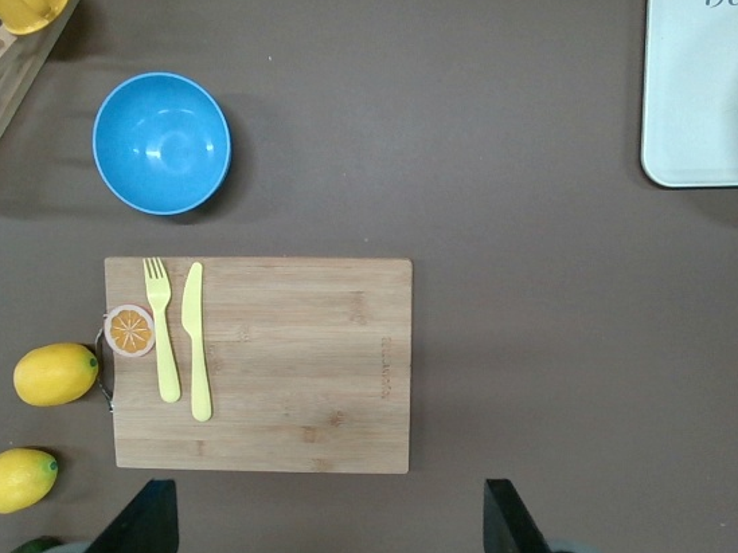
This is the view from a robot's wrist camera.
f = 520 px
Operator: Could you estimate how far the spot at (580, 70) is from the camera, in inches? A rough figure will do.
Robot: 22 in
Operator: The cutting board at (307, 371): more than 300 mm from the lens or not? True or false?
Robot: true
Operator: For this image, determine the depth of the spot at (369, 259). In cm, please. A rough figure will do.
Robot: 56 cm
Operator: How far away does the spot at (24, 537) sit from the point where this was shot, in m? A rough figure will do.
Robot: 0.59 m
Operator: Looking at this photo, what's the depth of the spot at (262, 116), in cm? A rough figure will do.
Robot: 55 cm
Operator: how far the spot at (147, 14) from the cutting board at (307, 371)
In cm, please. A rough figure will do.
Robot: 41 cm
